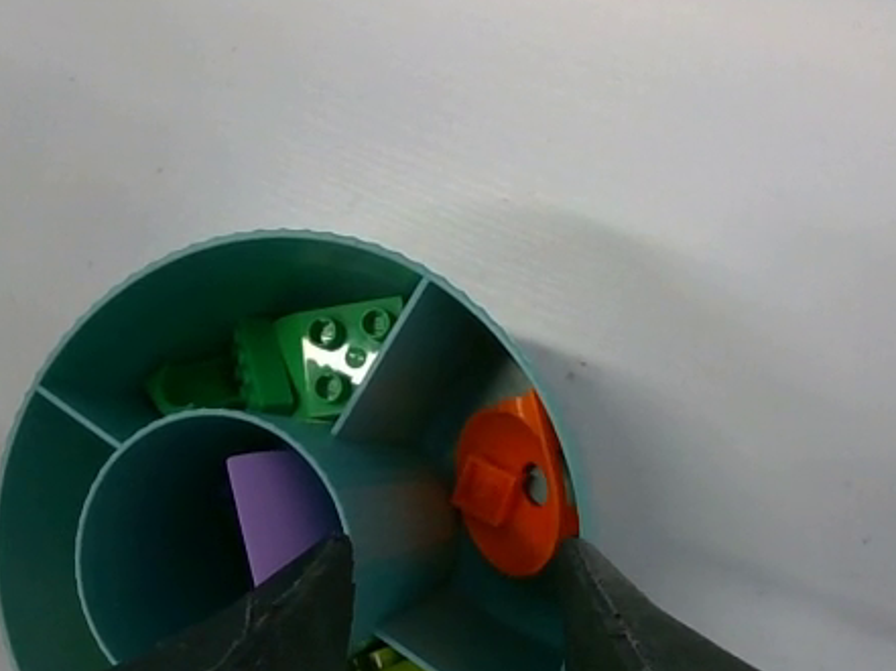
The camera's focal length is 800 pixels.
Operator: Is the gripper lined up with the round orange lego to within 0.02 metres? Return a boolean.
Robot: False
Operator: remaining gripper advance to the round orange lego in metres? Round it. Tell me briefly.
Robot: Approx. 0.05 metres.
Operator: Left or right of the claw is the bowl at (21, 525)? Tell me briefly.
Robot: My answer: left.
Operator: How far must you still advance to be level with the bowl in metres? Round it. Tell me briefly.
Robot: Close to 0.03 metres.
